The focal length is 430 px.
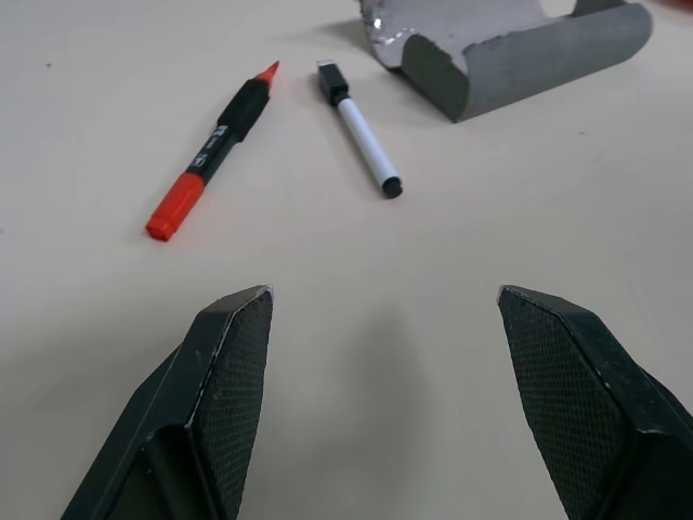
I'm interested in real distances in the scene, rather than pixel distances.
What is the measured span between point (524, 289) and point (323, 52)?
9.05 inches

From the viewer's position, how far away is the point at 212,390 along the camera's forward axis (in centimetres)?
6.4

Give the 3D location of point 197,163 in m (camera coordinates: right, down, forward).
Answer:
(-0.065, -0.044, 0.187)

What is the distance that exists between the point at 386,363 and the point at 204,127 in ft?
0.516

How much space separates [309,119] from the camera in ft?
0.739

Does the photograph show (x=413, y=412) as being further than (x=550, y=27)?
No

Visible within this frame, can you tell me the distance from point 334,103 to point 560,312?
7.38 inches

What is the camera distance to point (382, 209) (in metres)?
0.185

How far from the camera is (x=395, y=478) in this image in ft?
0.370

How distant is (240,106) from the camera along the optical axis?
0.211m

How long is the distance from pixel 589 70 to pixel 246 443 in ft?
0.969

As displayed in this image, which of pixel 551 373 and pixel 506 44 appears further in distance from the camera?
pixel 506 44

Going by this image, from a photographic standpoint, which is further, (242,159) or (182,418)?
(242,159)

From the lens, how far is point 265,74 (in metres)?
0.236

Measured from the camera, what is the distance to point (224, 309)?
8.0 centimetres

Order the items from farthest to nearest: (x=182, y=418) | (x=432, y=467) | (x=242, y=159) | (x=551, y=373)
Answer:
(x=242, y=159) → (x=432, y=467) → (x=551, y=373) → (x=182, y=418)

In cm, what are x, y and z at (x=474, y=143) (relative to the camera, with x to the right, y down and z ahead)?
(6.6, -6.1, 21.8)

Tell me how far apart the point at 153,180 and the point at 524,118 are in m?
0.197

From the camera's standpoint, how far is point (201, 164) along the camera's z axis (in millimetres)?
187

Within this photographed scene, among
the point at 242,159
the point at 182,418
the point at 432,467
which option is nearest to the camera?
the point at 182,418

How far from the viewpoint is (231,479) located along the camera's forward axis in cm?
7.0

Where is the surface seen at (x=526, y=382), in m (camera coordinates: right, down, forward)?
(0.039, 0.026, 0.090)

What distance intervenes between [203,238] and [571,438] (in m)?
0.145
